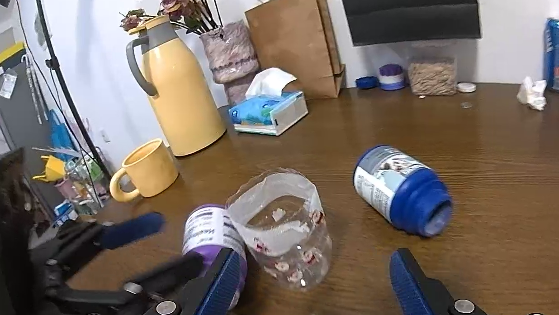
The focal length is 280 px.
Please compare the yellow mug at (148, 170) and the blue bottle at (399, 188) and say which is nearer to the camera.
Should be the blue bottle.
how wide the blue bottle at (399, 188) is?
Around 2.4 inches across.
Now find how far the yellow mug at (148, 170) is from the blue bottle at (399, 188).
Estimated: 16.9 inches.
